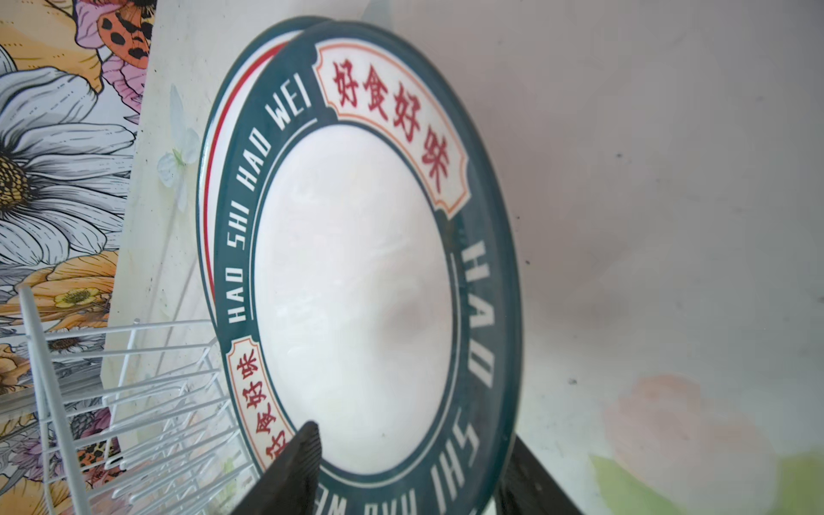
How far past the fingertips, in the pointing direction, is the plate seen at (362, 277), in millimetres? 60 millimeters
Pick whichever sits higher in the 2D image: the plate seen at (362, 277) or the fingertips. the plate seen at (362, 277)
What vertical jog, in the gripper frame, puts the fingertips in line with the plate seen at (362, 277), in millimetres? 24 millimeters up
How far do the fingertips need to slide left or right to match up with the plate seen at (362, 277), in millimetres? 18 millimeters to the left
